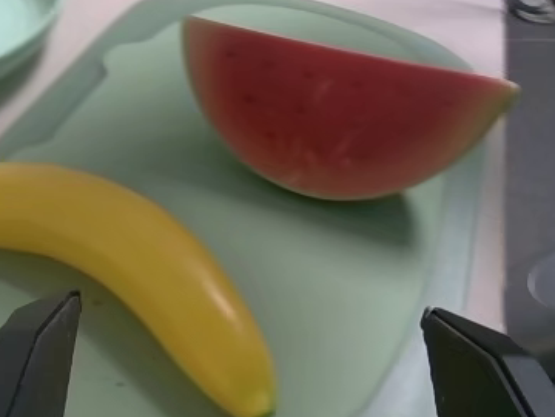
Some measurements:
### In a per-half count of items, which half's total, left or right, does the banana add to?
left

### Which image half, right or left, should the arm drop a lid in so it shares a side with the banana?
left

